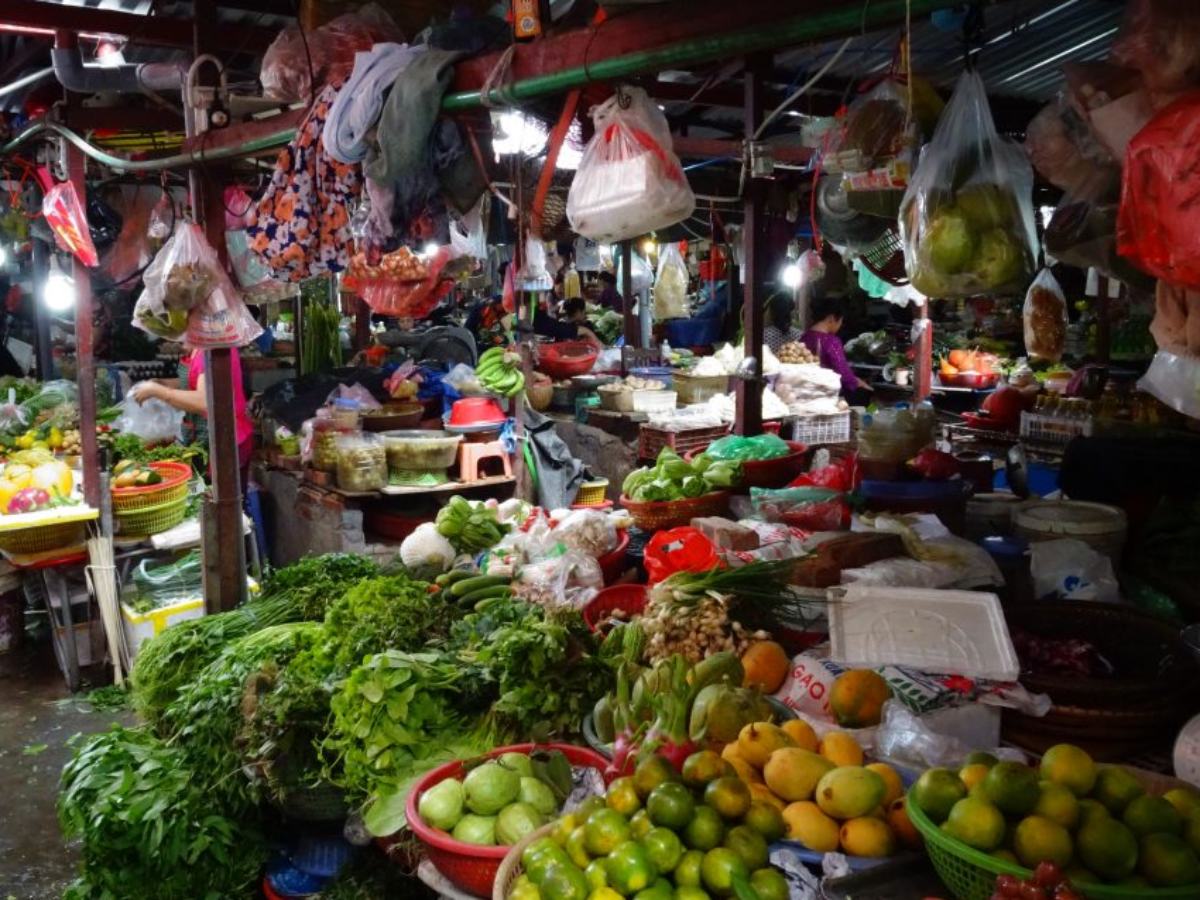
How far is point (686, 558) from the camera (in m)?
3.719
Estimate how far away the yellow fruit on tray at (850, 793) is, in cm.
225.8
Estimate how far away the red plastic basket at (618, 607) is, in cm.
371.1
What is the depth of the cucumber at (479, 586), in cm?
404.7
